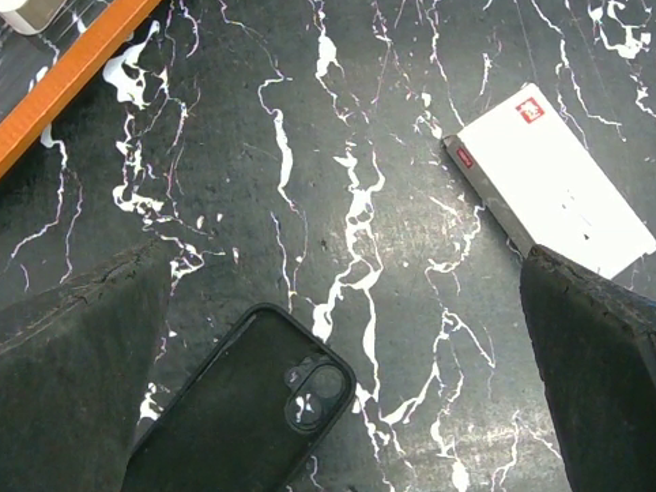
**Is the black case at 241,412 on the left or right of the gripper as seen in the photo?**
Left.

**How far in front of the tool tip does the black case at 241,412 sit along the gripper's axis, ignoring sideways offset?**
29 mm.

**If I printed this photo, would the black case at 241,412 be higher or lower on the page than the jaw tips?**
Lower.

